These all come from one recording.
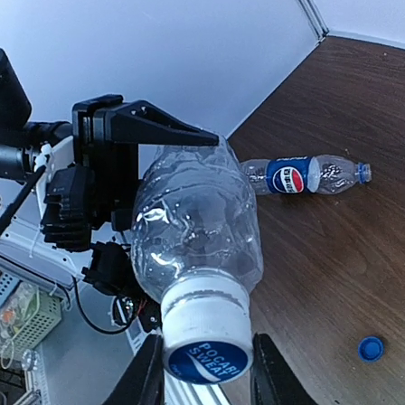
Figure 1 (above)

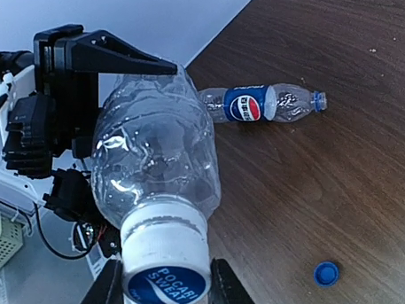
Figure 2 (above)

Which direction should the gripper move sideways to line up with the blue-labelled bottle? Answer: right
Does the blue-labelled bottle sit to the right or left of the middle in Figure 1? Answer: right
